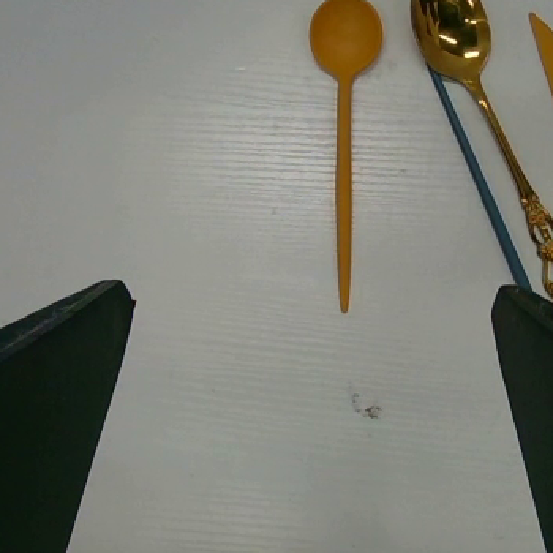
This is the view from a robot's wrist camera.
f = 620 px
To bring the gold spoon at (446, 10) within the gripper's grasp, should the gripper travel toward the camera image's left side?
a) yes
b) no
Answer: b)
To widen the gap between the orange spoon at (345, 33) and the gold spoon at (446, 10) by nudging only the gold spoon at (446, 10), which side of the gold spoon at (446, 10) do you touch, left or right, in the camera's view?
a) left
b) right
Answer: a)
